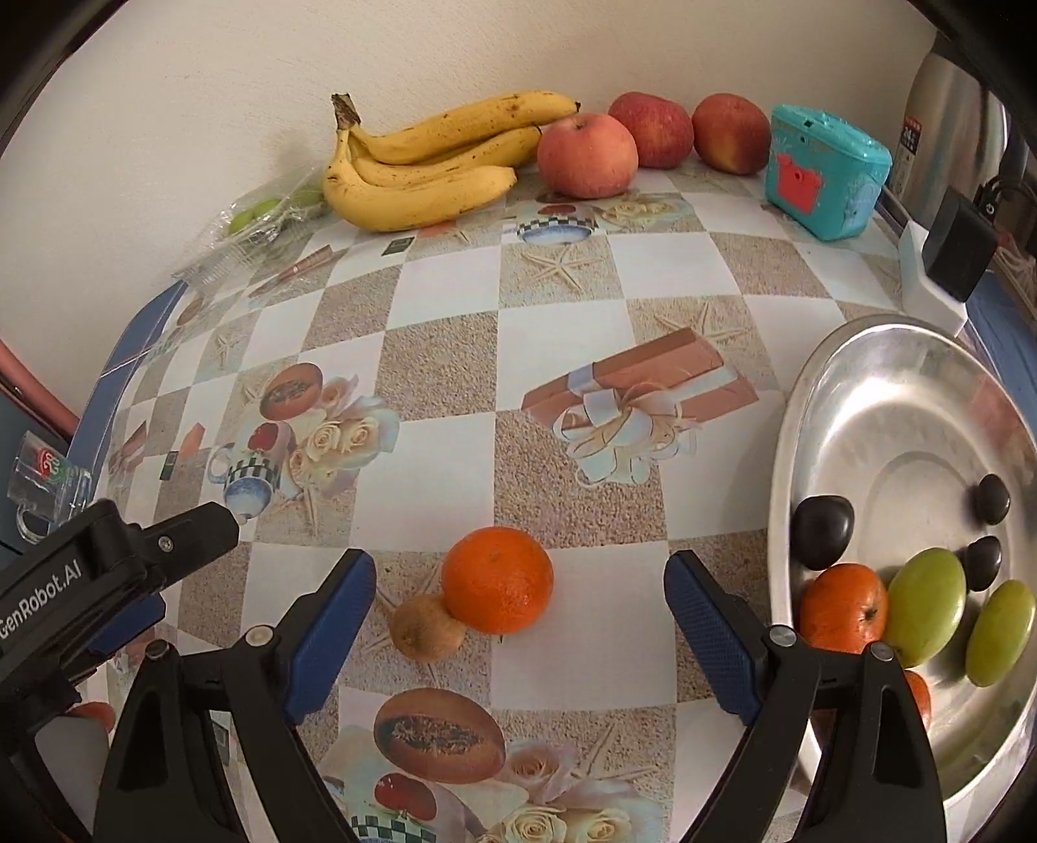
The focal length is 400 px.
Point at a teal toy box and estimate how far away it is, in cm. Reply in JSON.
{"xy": [808, 189], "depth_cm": 17.2}
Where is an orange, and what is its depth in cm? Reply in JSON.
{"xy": [498, 578], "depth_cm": 11.5}
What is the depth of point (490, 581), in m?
0.115
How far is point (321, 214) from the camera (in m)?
0.325
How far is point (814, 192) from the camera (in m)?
0.170
